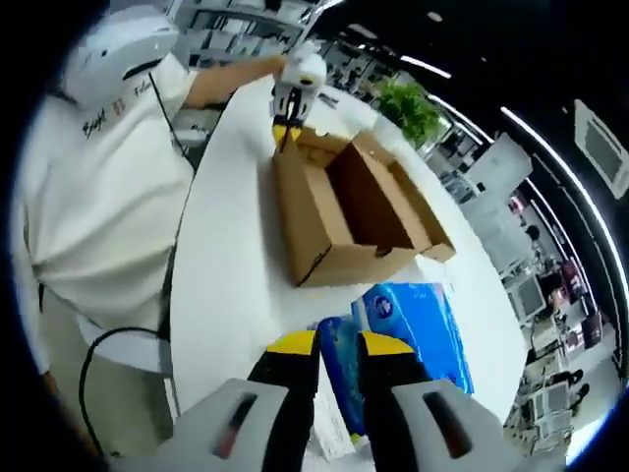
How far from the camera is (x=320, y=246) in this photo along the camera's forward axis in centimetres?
21.2

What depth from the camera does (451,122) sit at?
13.404 feet

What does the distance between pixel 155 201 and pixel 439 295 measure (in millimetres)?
368

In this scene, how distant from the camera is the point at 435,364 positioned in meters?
0.127

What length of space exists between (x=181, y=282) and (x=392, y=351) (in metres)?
0.218

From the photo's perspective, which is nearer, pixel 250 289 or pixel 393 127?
pixel 250 289

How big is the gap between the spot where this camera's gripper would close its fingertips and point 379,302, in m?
0.043

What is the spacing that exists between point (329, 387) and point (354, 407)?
4.4cm

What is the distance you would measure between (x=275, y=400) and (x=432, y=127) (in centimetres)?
93.5

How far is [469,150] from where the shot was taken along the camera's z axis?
412.9 cm

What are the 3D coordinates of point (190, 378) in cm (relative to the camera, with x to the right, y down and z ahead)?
(-13.5, 13.1, 12.9)

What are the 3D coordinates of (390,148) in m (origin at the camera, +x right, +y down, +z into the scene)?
(0.271, -0.420, 0.863)

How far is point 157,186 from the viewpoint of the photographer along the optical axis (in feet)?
0.684

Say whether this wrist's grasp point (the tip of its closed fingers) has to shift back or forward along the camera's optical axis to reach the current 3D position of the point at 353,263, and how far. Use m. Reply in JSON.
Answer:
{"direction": "forward", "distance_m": 0.116}

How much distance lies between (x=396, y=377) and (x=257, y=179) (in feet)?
1.165

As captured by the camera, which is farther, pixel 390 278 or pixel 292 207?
pixel 390 278

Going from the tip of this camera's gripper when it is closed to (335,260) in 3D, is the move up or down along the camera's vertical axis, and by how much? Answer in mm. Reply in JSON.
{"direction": "up", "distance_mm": 34}

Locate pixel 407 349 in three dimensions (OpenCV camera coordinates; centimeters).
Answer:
(3.5, 5.1, 8.3)

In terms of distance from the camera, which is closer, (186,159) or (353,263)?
(353,263)

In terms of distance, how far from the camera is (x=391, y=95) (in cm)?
65.9

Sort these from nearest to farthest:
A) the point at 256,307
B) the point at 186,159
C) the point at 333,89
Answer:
1. the point at 256,307
2. the point at 186,159
3. the point at 333,89

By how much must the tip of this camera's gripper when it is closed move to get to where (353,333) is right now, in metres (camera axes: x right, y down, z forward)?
(0.010, 0.036, 0.060)

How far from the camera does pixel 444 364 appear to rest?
129mm

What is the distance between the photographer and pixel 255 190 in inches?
12.66

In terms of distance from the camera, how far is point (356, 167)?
0.401m

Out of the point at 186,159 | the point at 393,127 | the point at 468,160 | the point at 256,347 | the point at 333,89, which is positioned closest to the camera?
the point at 256,347

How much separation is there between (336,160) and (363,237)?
0.658 feet
